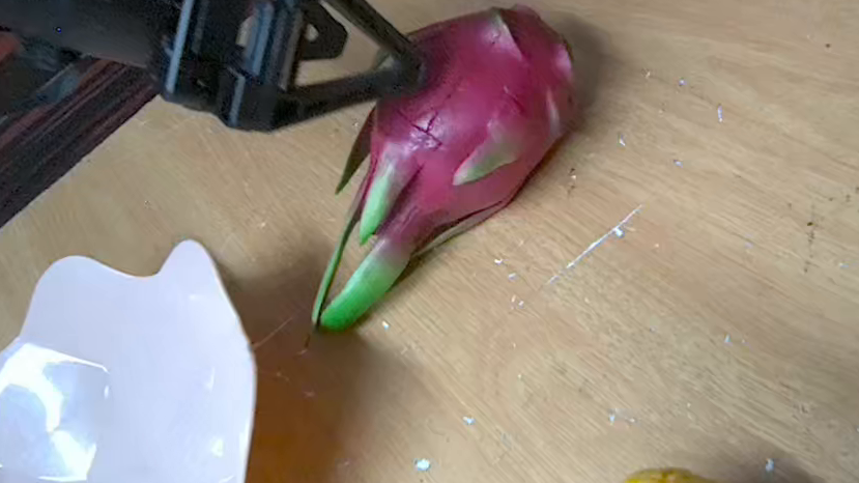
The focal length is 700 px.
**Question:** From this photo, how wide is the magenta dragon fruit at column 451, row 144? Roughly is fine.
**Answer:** 8 cm.

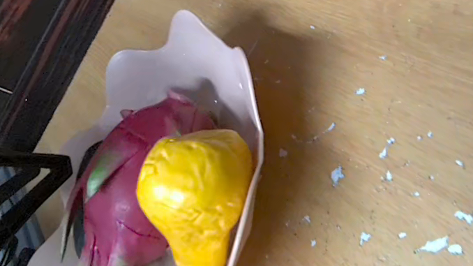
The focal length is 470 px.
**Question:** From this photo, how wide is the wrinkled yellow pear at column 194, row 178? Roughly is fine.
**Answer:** 6 cm.

